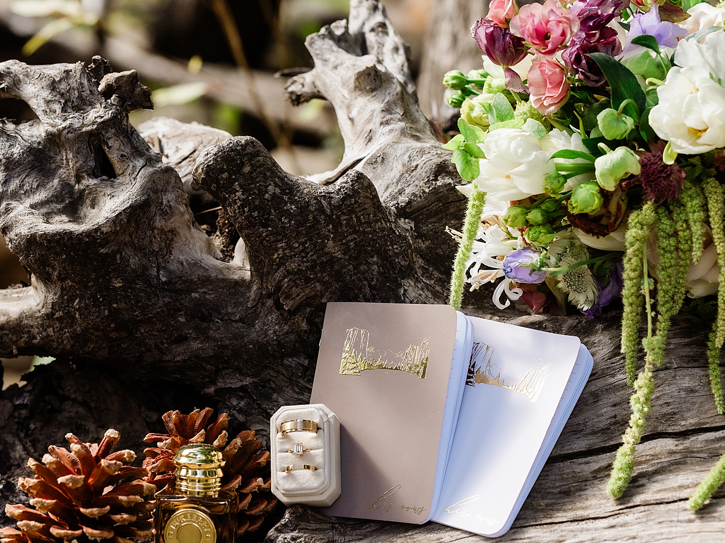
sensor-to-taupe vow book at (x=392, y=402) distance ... 69.0 centimetres
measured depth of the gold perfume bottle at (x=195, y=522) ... 63.9 centimetres
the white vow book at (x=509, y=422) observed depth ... 68.0 centimetres
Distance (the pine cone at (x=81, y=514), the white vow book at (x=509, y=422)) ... 27.1 centimetres
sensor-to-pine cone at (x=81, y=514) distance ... 64.1 centimetres
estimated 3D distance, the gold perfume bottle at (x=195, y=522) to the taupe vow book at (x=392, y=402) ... 14.5 centimetres
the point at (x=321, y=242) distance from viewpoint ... 72.7 centimetres
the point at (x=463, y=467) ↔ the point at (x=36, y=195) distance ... 34.6 centimetres
